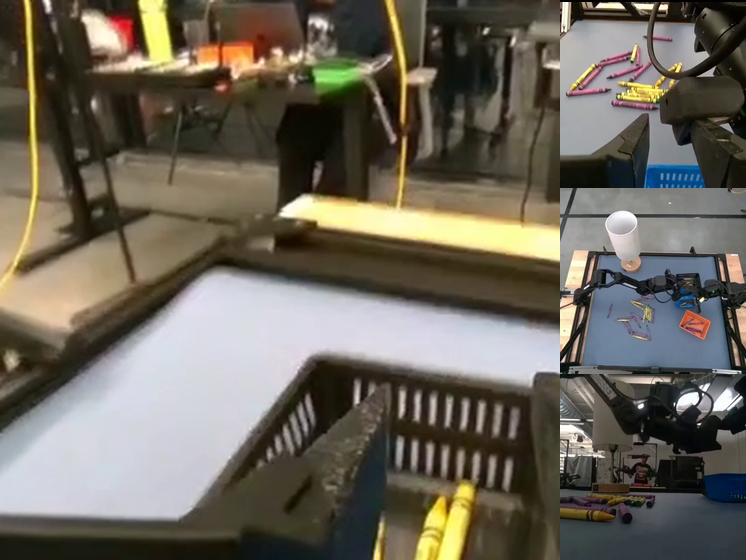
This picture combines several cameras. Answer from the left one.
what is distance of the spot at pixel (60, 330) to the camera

~14.6 inches

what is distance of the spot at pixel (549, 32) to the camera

~27.7 inches

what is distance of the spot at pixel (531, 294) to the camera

~14.6 inches

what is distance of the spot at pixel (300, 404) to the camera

~9.9 inches

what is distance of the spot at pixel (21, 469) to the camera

~11.8 inches

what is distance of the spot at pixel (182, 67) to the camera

~75.0 inches

